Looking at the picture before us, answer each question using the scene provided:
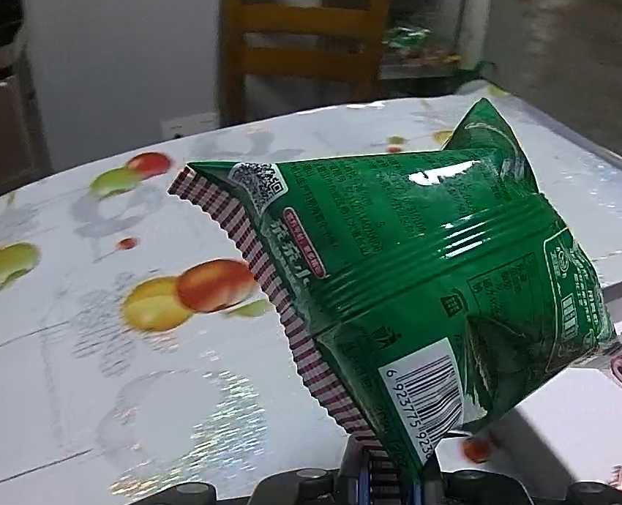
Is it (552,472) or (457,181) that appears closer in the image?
(457,181)

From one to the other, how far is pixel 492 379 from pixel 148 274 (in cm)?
33.8

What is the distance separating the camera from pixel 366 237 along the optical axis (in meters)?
0.118

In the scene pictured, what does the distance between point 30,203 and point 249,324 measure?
31.0 cm

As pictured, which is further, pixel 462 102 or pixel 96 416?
pixel 462 102

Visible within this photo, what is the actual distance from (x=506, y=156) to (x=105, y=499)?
0.843 feet

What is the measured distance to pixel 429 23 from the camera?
1.470 meters

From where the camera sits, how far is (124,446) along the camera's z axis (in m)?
0.286

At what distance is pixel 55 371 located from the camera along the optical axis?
33.2cm

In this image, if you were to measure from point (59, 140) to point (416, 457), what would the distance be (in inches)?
57.79

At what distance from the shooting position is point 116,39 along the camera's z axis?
4.229 ft

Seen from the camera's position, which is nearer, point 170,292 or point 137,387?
point 137,387

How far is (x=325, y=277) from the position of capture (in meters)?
0.119

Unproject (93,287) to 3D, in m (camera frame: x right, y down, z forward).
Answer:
(-0.170, 0.023, 0.401)

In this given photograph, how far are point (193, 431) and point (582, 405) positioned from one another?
0.759 feet

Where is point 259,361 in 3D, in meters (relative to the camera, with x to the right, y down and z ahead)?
(-0.033, 0.067, 0.336)

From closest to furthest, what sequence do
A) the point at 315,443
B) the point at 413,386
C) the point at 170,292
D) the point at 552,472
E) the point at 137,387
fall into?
1. the point at 413,386
2. the point at 552,472
3. the point at 315,443
4. the point at 137,387
5. the point at 170,292

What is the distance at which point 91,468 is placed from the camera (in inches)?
10.75

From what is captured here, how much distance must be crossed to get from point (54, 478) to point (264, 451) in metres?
0.125

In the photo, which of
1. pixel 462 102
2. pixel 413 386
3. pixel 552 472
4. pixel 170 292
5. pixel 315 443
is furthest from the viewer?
pixel 462 102

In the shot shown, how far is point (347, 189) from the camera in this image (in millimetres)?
122

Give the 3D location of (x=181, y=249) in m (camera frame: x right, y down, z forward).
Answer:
(-0.105, -0.004, 0.435)

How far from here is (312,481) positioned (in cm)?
10.2
